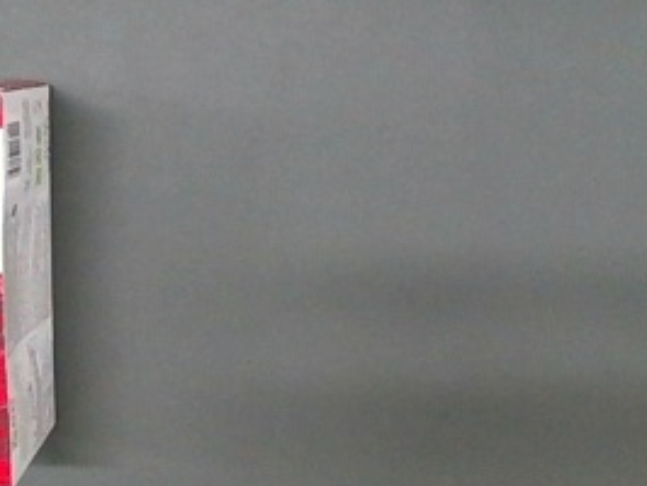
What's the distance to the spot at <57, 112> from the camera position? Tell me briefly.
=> Maybe 52.6 cm.
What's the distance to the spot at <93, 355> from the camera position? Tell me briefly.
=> Maybe 55.5 cm.
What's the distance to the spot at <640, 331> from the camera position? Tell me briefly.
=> Maybe 56.8 cm.
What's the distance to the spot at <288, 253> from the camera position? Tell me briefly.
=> Maybe 55.0 cm.
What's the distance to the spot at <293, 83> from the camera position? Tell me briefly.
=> Maybe 53.0 cm.
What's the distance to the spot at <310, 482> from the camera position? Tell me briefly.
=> Maybe 57.5 cm.
